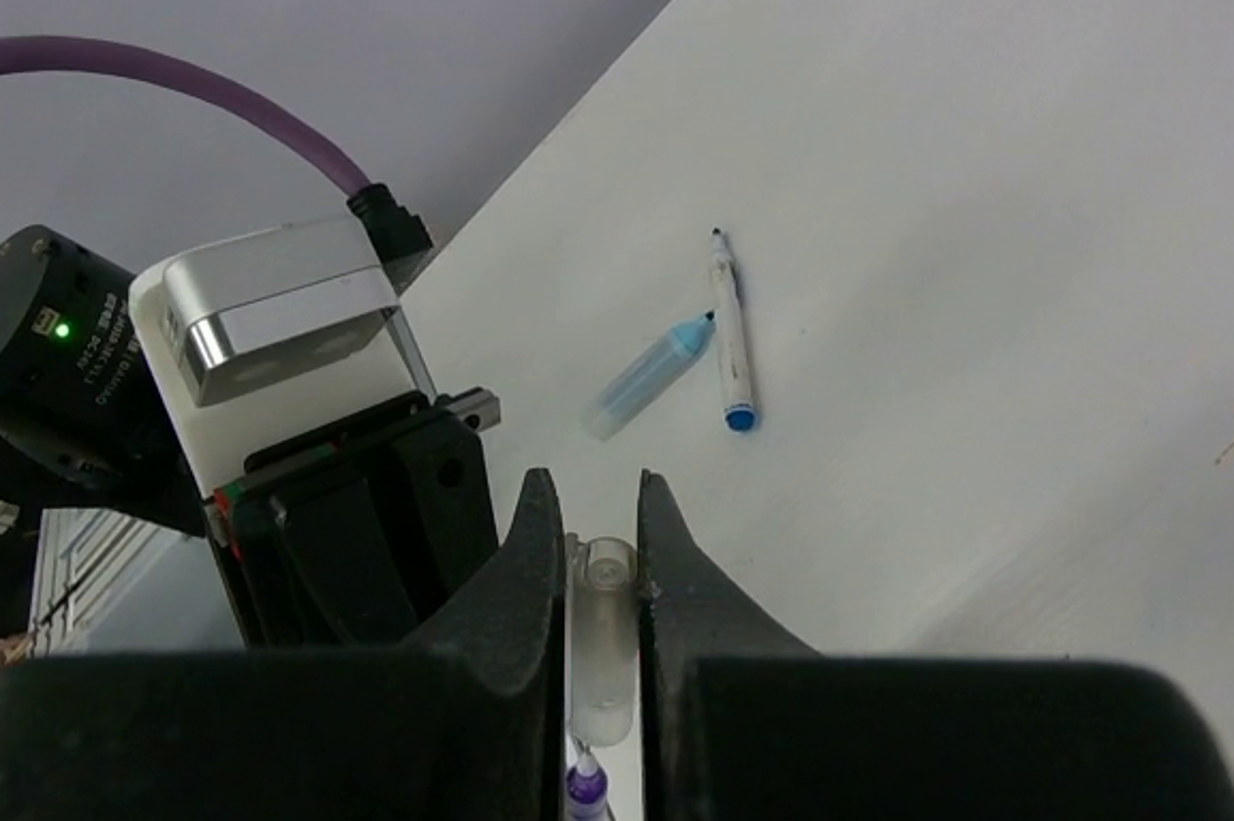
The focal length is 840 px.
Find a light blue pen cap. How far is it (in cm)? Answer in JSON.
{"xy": [674, 353], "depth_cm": 48.7}
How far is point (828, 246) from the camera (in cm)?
46.6
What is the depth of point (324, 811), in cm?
3.1
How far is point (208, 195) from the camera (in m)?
0.676
